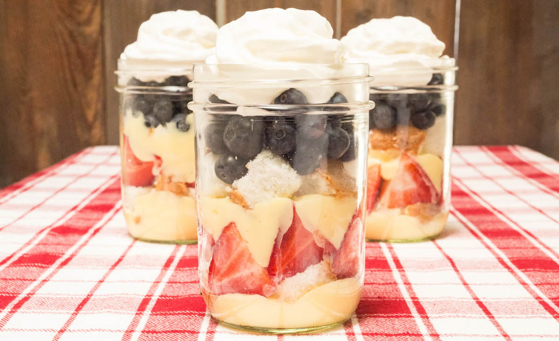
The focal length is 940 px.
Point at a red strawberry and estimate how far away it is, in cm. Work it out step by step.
Position in the image: (294, 251)
Endpoints: (276, 281), (307, 229)
Span in the image = √((307 - 276)² + (281 - 229)²) = 61 px
Actual span ≈ 2.7 cm
Distance from the camera = focal length × actual span / span in the image = 940 × 2.7 / 61 = 41.6 cm
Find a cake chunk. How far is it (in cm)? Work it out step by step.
Position in the image: (267, 179)
Endpoints: (234, 188), (296, 171)
Span in the image = √((296 - 234)² + (188 - 171)²) = 64 px
Actual span ≈ 2.8 cm
Distance from the camera = focal length × actual span / span in the image = 940 × 2.8 / 64 = 41.1 cm
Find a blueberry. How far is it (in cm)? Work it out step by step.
Position in the image: (244, 136)
Endpoints: (241, 157), (246, 117)
Span in the image = √((246 - 241)² + (157 - 117)²) = 40 px
Actual span ≈ 1.8 cm
Distance from the camera = focal length × actual span / span in the image = 940 × 1.8 / 40 = 42.3 cm
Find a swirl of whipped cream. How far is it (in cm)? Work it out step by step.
Position in the image: (277, 54)
Endpoints: (206, 61), (344, 48)
Span in the image = √((344 - 206)² + (61 - 48)²) = 139 px
Actual span ≈ 6.3 cm
Distance from the camera = focal length × actual span / span in the image = 940 × 6.3 / 139 = 42.6 cm
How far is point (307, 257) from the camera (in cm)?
42.0
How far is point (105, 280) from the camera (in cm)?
50.0
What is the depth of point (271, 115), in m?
0.413
